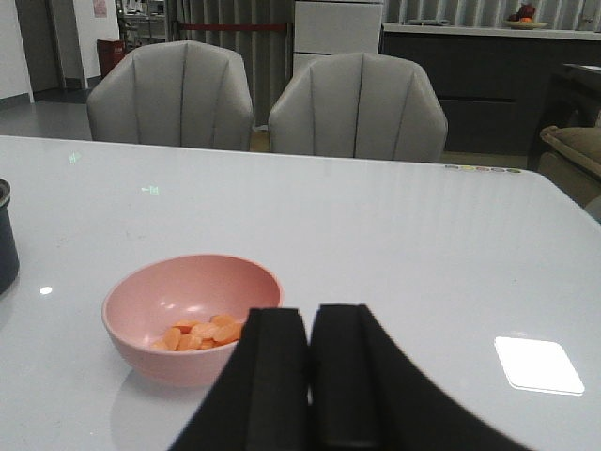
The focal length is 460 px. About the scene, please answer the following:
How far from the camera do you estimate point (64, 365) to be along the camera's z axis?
0.37m

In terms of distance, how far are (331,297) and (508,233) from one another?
11.74 inches

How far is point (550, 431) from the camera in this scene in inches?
12.82

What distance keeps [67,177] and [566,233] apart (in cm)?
76.0

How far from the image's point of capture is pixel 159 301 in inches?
15.86

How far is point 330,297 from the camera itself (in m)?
0.47

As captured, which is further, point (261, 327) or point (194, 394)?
point (194, 394)

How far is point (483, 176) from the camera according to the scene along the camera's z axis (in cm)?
83.9

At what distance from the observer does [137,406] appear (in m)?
0.33

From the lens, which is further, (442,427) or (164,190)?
(164,190)

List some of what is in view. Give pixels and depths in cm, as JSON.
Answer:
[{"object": "ham", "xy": [199, 334], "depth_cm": 38.3}]

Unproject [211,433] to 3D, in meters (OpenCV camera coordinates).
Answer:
(-0.013, 0.033, 0.071)

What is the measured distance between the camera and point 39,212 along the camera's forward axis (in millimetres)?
633

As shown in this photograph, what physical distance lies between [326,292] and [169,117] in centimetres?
106.5

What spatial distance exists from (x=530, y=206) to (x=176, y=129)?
1024mm

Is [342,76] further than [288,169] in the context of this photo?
Yes

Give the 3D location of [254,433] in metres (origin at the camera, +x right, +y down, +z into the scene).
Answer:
(-0.007, 0.035, 0.074)

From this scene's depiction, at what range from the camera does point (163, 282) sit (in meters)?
0.41
